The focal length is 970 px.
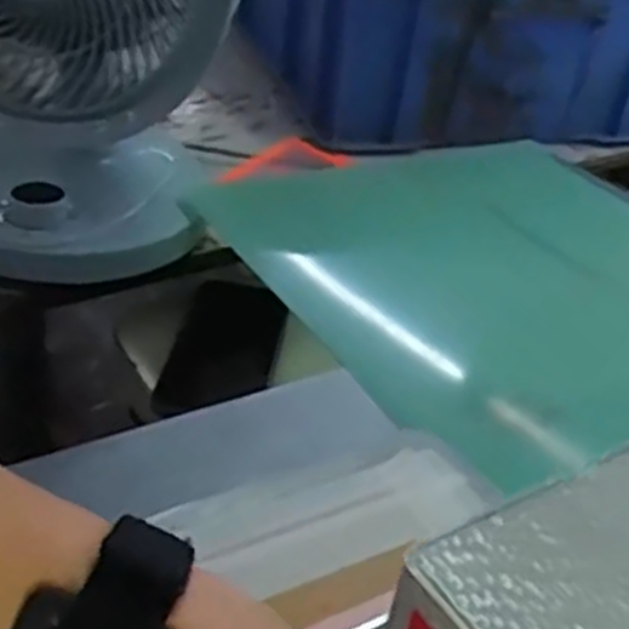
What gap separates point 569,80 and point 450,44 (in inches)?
5.22

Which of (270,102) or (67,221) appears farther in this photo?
(270,102)

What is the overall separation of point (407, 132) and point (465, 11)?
0.11 metres

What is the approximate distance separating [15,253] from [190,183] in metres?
0.14

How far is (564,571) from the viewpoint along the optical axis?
96 millimetres

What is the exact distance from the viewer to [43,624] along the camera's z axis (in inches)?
8.47

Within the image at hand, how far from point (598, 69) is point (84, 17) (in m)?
0.49

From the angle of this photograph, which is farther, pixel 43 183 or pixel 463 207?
pixel 463 207

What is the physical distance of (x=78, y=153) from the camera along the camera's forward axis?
605mm

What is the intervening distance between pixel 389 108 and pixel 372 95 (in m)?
0.02

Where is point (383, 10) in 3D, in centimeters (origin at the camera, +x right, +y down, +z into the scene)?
(5.3, -23.2, 73.5)

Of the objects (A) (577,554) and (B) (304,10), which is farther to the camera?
(B) (304,10)

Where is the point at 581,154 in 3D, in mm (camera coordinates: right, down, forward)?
(233, -141, 859)

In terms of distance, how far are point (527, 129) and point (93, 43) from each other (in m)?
0.46

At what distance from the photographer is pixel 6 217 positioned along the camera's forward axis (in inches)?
23.35

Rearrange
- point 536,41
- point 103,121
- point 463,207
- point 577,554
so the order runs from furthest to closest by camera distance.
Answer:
1. point 536,41
2. point 463,207
3. point 103,121
4. point 577,554

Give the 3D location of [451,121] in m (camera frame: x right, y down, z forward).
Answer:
(0.117, -0.166, 0.836)

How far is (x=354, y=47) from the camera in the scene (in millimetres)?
762

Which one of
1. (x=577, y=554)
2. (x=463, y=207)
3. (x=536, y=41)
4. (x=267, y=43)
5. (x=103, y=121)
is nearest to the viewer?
(x=577, y=554)

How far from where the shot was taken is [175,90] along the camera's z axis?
54.8 centimetres

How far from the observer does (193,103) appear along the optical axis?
2.761 ft

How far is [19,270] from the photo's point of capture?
0.58 metres

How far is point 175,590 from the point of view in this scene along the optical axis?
22.4 centimetres
